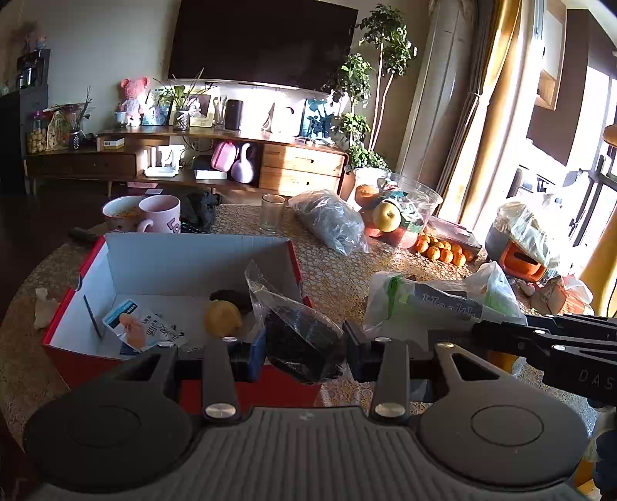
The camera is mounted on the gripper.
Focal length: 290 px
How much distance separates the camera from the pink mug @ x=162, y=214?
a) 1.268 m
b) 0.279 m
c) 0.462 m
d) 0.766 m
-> c)
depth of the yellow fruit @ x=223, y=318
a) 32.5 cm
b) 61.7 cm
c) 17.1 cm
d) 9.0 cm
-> a)
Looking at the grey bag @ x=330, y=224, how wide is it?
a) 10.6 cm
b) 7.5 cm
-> a)
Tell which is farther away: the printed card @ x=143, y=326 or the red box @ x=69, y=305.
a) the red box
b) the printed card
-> b)
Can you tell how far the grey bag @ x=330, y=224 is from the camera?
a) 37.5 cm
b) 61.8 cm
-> b)
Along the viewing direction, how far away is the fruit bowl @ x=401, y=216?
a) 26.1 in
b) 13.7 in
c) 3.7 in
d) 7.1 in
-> a)
